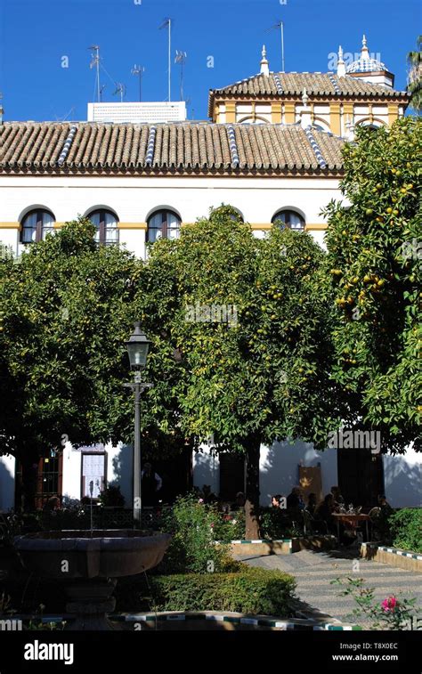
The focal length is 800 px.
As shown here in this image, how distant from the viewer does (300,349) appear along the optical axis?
16.1 m

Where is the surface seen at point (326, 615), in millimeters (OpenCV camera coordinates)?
(1474, 3563, 10273)

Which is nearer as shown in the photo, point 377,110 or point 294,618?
point 294,618

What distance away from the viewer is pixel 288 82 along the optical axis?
42.2 m

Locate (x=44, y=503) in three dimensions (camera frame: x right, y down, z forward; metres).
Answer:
(-4.86, 4.87, 23.50)

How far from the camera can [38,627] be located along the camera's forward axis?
679 cm

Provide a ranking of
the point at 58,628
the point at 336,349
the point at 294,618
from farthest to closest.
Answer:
the point at 336,349 > the point at 294,618 > the point at 58,628

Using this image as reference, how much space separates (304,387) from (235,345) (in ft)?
5.48

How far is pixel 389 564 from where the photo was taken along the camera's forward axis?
16906 millimetres

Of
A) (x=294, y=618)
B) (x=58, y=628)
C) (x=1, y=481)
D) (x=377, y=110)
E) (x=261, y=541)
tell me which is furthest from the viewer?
(x=377, y=110)

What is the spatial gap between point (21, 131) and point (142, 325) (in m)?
12.3

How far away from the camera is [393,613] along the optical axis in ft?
22.2

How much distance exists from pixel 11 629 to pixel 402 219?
6839 mm

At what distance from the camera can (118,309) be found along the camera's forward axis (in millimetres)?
19000

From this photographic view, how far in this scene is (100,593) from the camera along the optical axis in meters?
8.31

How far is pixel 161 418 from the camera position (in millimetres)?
19172

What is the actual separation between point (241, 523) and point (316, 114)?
26765mm

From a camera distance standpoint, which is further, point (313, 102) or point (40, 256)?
point (313, 102)

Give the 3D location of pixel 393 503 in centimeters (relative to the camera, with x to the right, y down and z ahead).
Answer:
(590, 537, 2591)

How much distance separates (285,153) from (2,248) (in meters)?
10.3

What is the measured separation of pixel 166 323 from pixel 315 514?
6546mm

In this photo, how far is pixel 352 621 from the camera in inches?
403

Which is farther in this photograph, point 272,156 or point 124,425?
point 272,156
